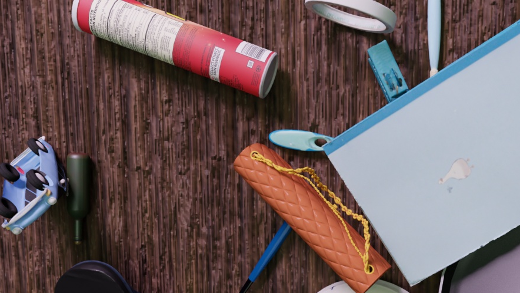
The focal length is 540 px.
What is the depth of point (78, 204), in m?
0.613
